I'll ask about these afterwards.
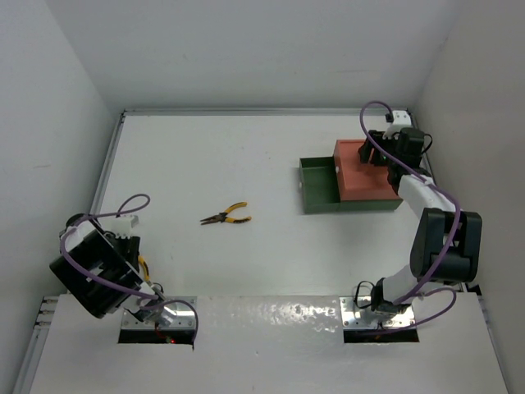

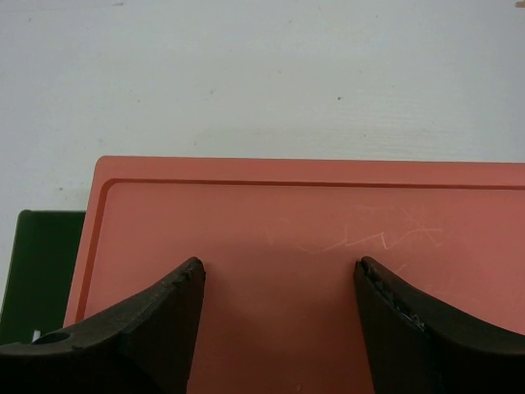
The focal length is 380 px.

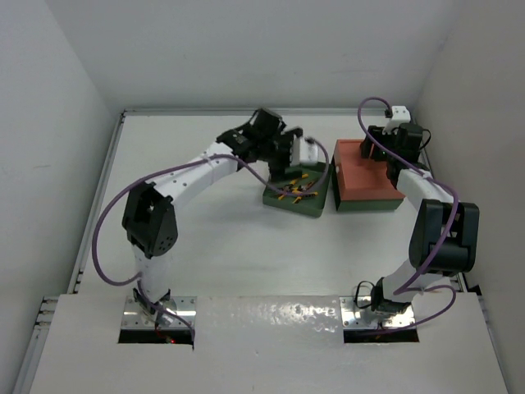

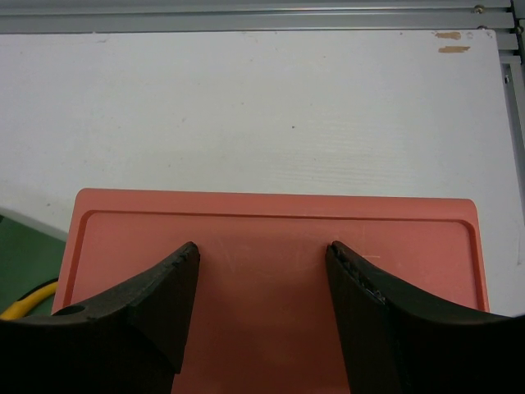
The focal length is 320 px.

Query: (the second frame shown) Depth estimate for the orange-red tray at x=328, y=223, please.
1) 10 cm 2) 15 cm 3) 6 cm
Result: 2
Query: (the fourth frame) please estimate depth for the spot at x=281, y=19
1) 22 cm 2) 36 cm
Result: 2
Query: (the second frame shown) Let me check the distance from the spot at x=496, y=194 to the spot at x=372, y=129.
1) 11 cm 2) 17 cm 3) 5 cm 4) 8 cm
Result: 2
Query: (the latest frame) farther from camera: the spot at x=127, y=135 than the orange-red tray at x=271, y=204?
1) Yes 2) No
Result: 1
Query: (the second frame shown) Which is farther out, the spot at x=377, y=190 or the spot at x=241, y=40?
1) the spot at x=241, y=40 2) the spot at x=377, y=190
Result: 1
